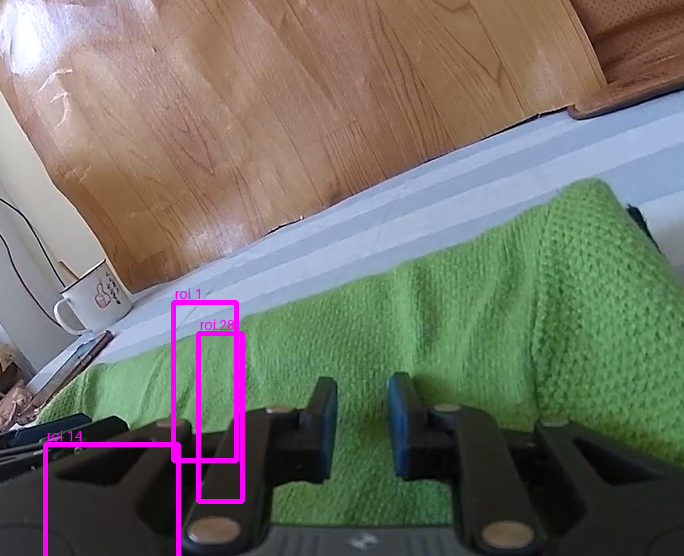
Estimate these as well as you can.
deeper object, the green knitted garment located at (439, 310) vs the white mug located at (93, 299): white mug
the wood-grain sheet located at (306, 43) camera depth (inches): 17.1
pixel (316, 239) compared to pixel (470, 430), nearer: pixel (470, 430)
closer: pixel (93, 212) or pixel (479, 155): pixel (479, 155)
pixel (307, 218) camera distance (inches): 20.7
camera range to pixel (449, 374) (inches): 5.4
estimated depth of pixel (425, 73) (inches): 16.5
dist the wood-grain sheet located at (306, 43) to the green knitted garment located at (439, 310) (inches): 14.4
